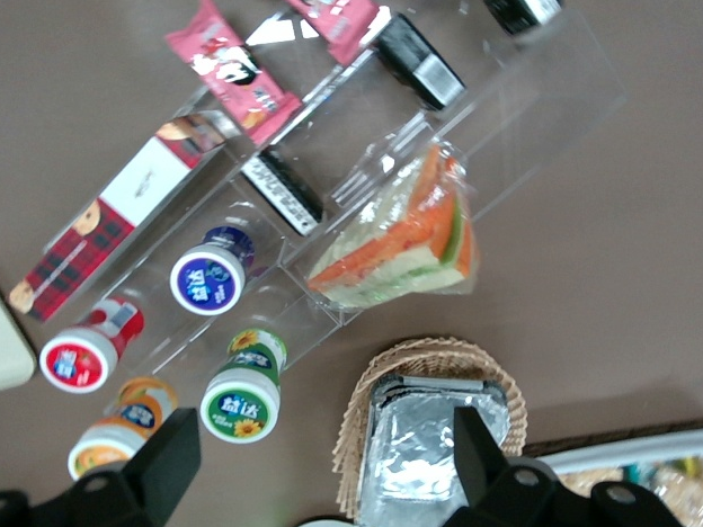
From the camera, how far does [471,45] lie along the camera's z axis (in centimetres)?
44.1

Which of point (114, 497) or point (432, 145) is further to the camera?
point (432, 145)

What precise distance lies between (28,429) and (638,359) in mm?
834

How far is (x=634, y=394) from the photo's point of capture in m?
0.60

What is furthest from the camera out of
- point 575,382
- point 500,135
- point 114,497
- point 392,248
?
point 575,382

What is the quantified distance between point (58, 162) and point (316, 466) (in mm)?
510

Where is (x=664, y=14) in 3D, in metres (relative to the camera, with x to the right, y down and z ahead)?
(0.318, -0.255, 0.433)

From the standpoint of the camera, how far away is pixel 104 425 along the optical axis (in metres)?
0.33

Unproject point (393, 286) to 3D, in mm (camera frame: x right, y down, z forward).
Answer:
(29, 16, 293)

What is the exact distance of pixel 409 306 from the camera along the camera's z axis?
0.54 m

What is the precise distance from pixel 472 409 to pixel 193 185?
1.347 feet

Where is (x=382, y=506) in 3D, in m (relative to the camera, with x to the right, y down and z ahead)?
(0.039, 0.305, 0.542)

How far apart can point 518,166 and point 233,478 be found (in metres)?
0.57

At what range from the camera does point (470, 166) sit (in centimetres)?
48.3

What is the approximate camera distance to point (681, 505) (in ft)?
2.00

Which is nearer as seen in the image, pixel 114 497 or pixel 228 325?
pixel 114 497

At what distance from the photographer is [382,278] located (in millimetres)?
295

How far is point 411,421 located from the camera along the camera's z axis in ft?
1.65

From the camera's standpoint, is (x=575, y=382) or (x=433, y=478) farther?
(x=575, y=382)

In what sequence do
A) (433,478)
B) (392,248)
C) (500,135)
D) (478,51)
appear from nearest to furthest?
(392,248) < (478,51) < (500,135) < (433,478)

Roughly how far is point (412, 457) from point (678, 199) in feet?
1.44

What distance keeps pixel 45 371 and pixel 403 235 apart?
327 millimetres

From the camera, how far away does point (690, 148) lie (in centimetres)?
48.0
